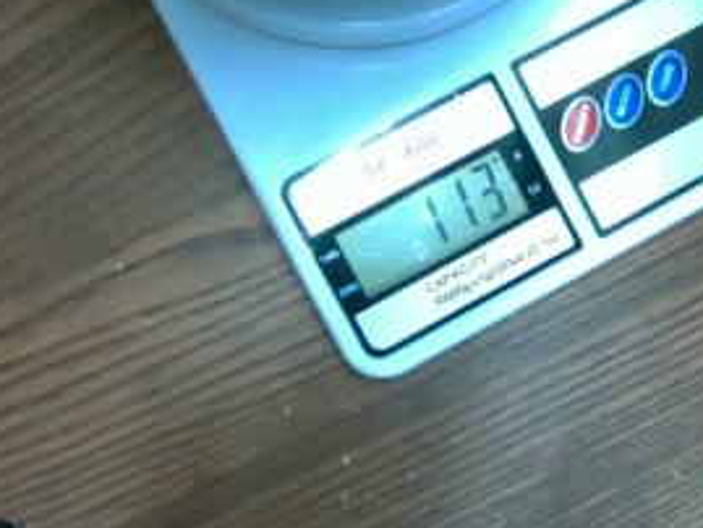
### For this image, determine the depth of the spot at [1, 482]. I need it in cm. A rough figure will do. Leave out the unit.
25

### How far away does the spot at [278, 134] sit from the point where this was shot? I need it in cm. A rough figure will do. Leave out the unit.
24

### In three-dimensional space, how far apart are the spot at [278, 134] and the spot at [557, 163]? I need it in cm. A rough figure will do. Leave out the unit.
8

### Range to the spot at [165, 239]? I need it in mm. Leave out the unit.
258

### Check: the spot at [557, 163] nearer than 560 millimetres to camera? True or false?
true

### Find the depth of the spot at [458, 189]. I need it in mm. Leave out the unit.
235

